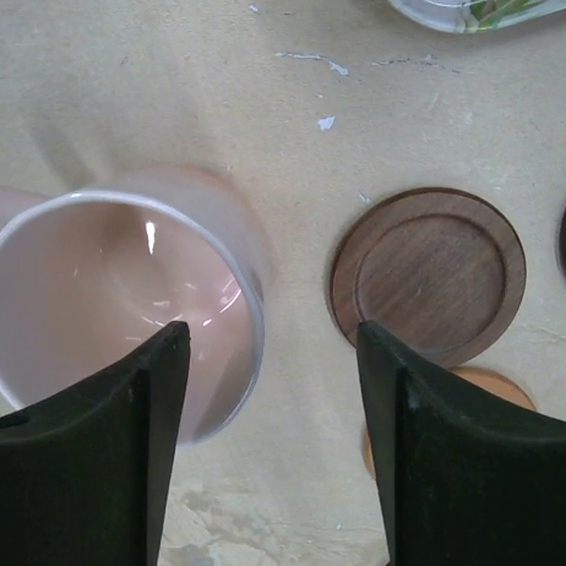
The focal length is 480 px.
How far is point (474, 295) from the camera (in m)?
0.222
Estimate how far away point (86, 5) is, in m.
0.193
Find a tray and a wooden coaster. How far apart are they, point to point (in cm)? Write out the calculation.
Tray: pixel (452, 5), depth ≈ 18.4 cm
Wooden coaster: pixel (430, 266), depth ≈ 21.8 cm
Difference across the image ≈ 10.0 cm
Depth difference = 21.8 - 18.4 = 3.4 cm
Straight-line distance = √(difference across the image² + depth difference²) = √(10.0² + 3.4²) = 10.6 cm
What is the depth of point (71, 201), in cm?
13.0
